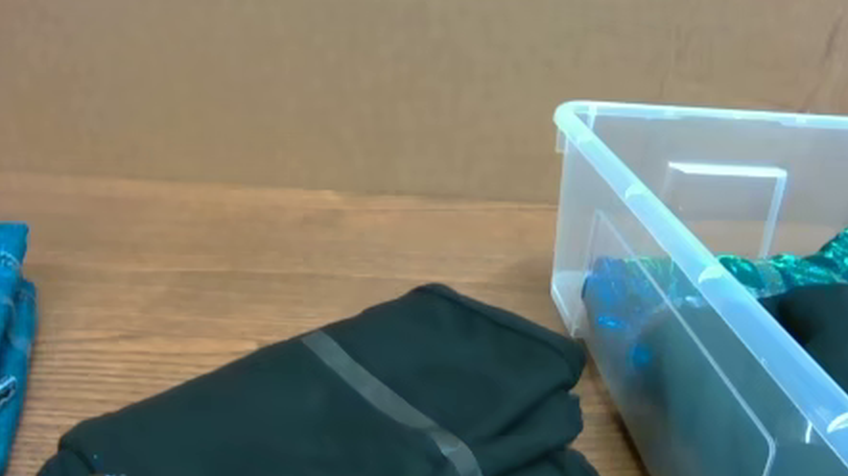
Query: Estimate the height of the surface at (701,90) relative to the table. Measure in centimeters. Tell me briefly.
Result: It's 11.7 cm up.
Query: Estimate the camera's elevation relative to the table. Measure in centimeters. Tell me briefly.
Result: The camera is at 24.5 cm.
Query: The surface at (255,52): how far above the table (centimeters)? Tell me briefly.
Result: It's 12.4 cm up.
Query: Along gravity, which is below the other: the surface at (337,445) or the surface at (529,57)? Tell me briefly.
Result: It's the surface at (337,445).
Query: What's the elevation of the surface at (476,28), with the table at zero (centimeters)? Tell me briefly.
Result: It's 15.6 cm up.
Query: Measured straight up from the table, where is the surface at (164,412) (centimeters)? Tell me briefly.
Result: It's 4.8 cm up.
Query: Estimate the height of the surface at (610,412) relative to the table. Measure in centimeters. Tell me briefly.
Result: Its height is 0.0 cm.
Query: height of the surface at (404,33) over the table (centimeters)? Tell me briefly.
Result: It's 14.8 cm up.
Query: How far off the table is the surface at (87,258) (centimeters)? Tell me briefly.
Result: It's 0.0 cm up.
